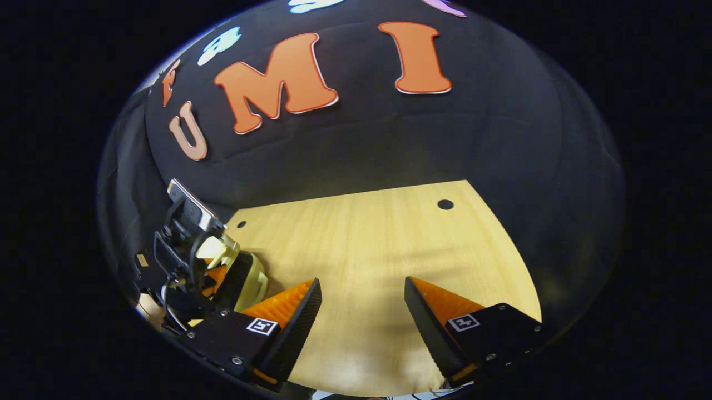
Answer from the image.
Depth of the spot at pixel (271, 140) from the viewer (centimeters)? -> 50 cm
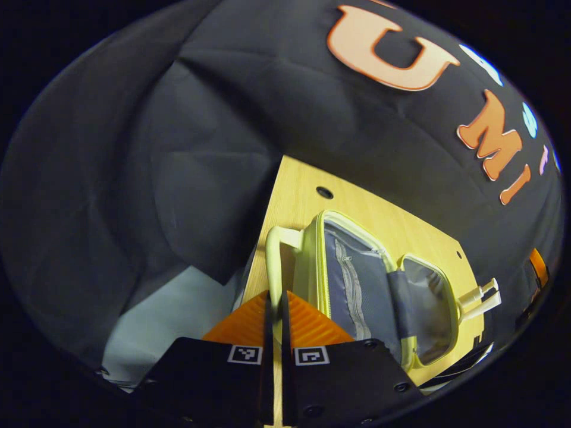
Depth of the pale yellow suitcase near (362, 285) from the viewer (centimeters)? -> 26 cm
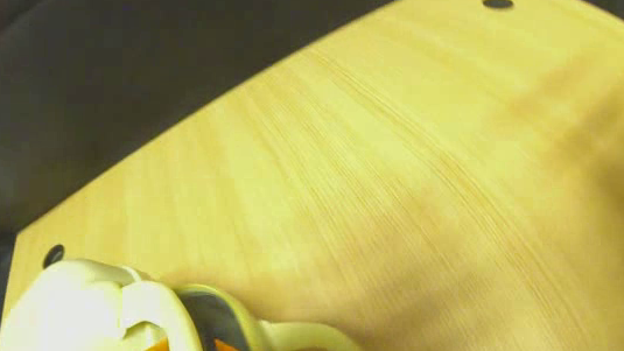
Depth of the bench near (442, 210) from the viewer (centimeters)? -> 30 cm
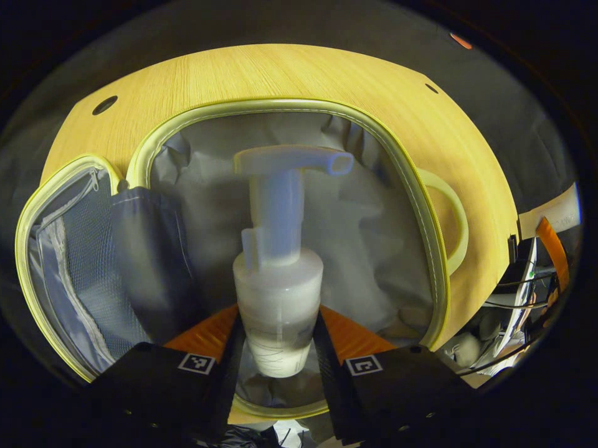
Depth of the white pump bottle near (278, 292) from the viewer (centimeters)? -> 8 cm
